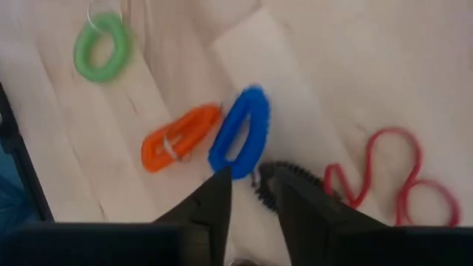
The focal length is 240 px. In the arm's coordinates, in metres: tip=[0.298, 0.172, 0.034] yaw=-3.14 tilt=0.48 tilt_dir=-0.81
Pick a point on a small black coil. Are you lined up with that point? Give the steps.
Small black coil: at (266, 195)
Spot straight below the gripper: (275, 163)
Gap right in the picture ≈ -0.005 m
Gap up in the picture ≈ -0.019 m
Picture right, in the arm's axes = (cos(yaw), sin(yaw)) = (cos(-3.14), sin(-3.14)) = (-1.000, -0.002)
Picture up, in the arm's axes = (-sin(yaw), cos(yaw)) = (0.002, -1.000)
Move = gap right * picture right + gap up * picture up = -0.005 * (-1.000, -0.002) + (-0.019) * (0.002, -1.000) = (0.005, 0.019) m
New position = tip + move = (0.298, 0.172) + (0.005, 0.019) = (0.303, 0.191) m
Length of the move = sqrt(0.005^2 + 0.019^2) = 0.01965 m
Lined up (within 0.02 m)? 0.01965 < 0.02, so yes
